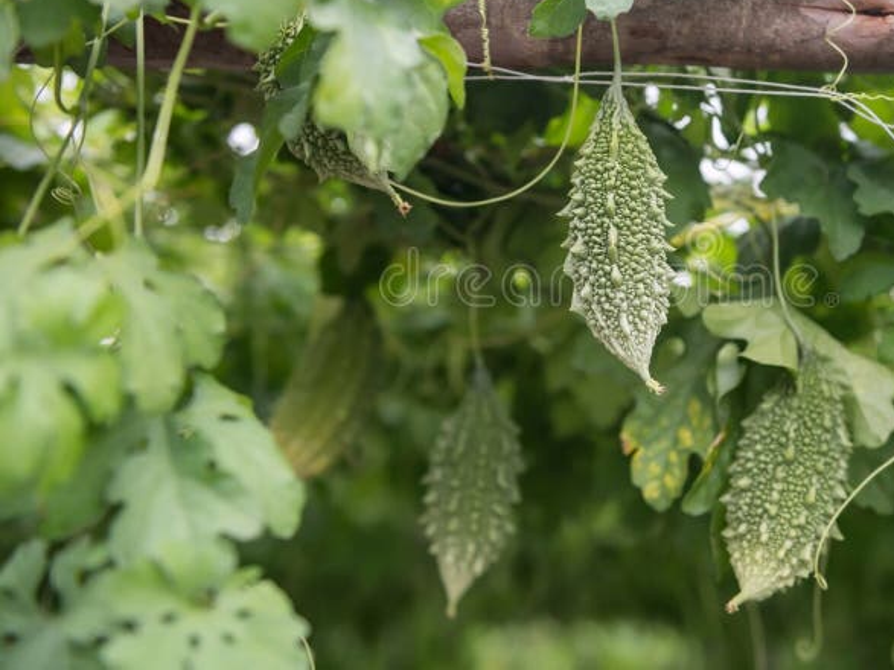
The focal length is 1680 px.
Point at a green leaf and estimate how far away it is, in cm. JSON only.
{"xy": [201, 481], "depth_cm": 68.6}
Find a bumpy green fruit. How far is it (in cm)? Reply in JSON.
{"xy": [620, 236], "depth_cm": 79.3}
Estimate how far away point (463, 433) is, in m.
1.028
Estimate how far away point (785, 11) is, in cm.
87.5
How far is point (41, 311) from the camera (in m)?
0.636
